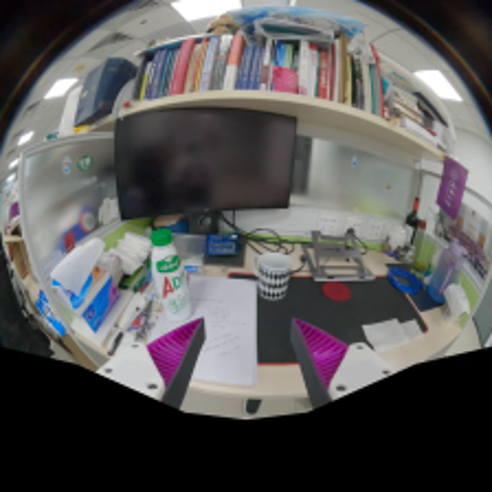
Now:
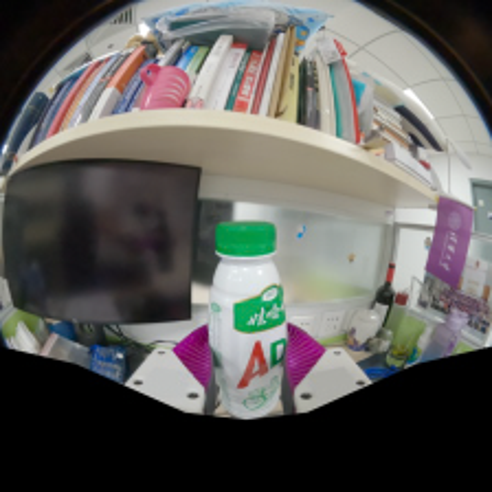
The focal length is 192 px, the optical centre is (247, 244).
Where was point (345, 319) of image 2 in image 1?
[384, 230]
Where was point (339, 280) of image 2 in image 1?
[380, 200]
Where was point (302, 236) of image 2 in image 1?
[355, 164]
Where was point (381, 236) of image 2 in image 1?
[410, 176]
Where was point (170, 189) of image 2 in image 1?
[279, 128]
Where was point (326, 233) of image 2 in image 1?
[371, 165]
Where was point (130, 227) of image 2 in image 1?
[256, 148]
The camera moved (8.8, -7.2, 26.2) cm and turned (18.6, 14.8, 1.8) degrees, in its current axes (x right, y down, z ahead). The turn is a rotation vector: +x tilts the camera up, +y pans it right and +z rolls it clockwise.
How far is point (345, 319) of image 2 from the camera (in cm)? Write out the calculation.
In image 1: (384, 230)
Lens distortion: too large to triangulate
Depth by eye: about 52.3 cm
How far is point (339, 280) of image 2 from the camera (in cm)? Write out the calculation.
In image 1: (380, 200)
Lens distortion: too large to triangulate
Depth by eye: about 52.6 cm
